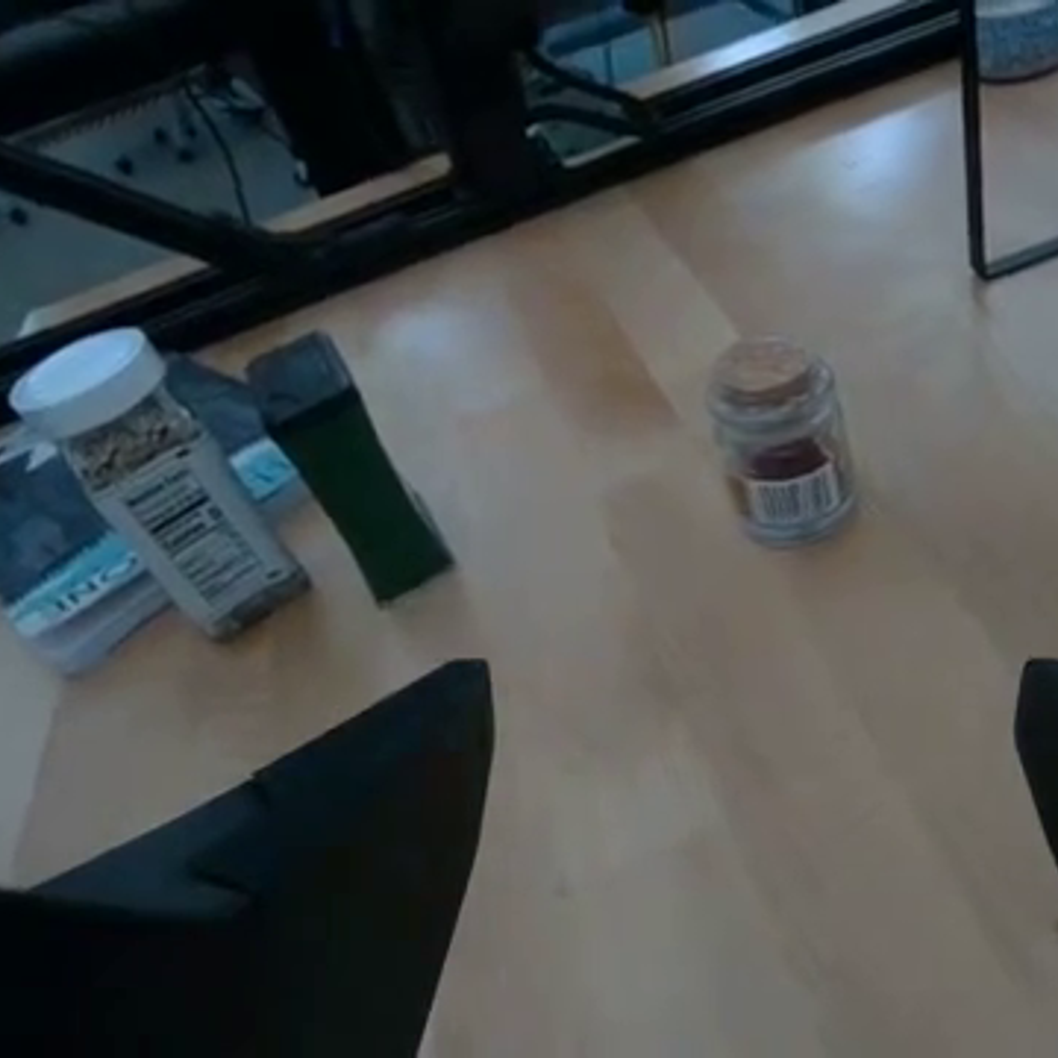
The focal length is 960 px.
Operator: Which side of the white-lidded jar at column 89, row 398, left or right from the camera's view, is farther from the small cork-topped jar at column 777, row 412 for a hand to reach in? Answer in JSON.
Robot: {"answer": "left"}
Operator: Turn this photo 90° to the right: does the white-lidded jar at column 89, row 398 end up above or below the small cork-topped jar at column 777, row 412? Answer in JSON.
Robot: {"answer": "above"}
